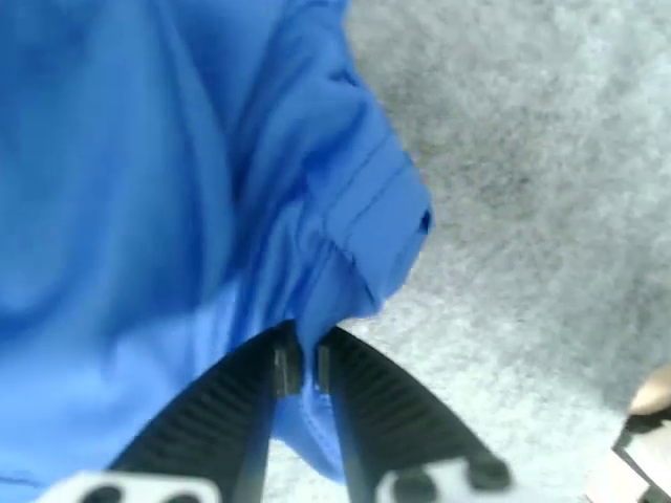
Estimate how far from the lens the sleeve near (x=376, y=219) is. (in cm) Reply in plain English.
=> Looking through the camera, the sleeve near (x=376, y=219) is about 12.4 cm away.
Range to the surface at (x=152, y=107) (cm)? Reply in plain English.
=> The camera is separated from the surface at (x=152, y=107) by 10.9 cm.
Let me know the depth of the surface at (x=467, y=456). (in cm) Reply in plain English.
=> The estimated depth of the surface at (x=467, y=456) from the camera is 8.1 cm.
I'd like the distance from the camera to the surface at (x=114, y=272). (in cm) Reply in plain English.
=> The camera sees the surface at (x=114, y=272) at a depth of 12.3 cm.
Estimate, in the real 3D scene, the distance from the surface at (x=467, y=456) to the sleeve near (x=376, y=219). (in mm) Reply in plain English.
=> The segment joining the surface at (x=467, y=456) and the sleeve near (x=376, y=219) has a length of 62 mm.
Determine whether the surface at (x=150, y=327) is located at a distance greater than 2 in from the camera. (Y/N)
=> Y
